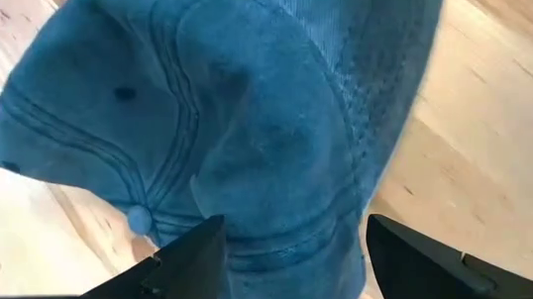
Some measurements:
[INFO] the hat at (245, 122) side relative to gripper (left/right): left
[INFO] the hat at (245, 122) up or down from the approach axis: up
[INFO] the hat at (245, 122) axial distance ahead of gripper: 1.1 cm
